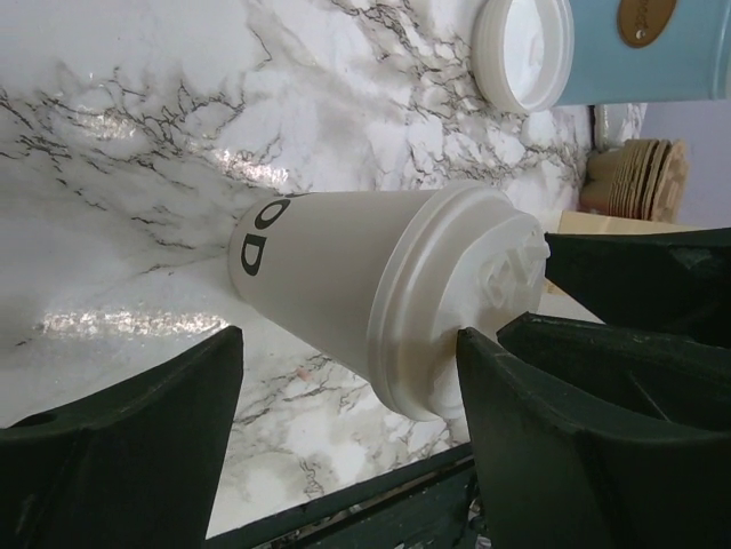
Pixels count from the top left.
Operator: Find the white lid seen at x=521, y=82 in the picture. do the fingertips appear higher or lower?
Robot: lower
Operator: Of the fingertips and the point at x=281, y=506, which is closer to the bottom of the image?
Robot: the point at x=281, y=506
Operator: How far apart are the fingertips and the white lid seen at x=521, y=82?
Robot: 285 mm
